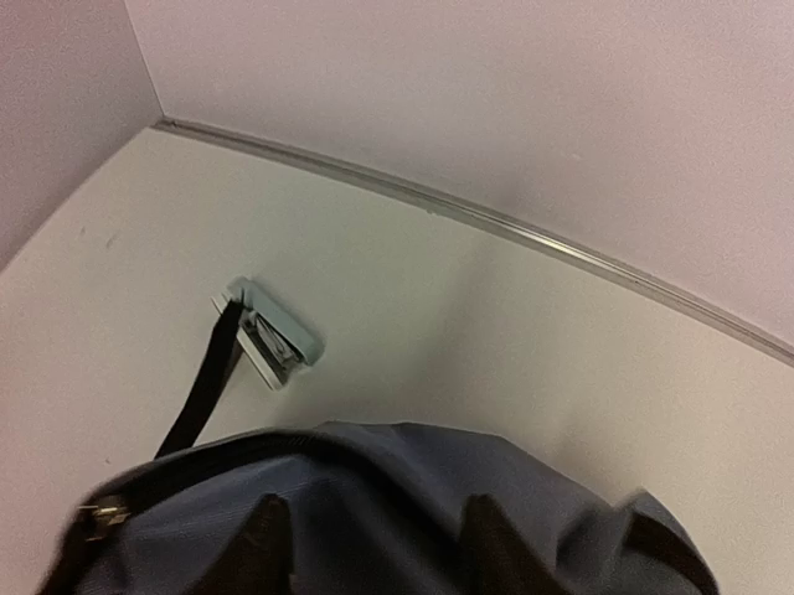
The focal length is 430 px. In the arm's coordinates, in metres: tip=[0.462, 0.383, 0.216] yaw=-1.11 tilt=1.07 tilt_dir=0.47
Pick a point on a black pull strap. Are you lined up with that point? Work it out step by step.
Black pull strap: pixel (221, 353)
Going straight down, the gripper lands at: (392, 544)
Gap right in the picture ~ -0.147 m
Gap up in the picture ~ 0.149 m
Picture right, in the arm's axes = (cos(yaw), sin(yaw)) = (cos(-1.11), sin(-1.11)) = (0.445, -0.896)
Picture up, in the arm's axes = (-sin(yaw), cos(yaw)) = (0.896, 0.445)
Move = gap right * picture right + gap up * picture up = -0.147 * (0.445, -0.896) + 0.149 * (0.896, 0.445) = (0.068, 0.198) m
Target = tip + move = (0.462, 0.383) + (0.068, 0.198) = (0.530, 0.581) m
Distance to move = sqrt(0.068**2 + 0.198**2) = 0.209 m
Lined up (within 0.02 m)? 0.209 >= 0.02, so no
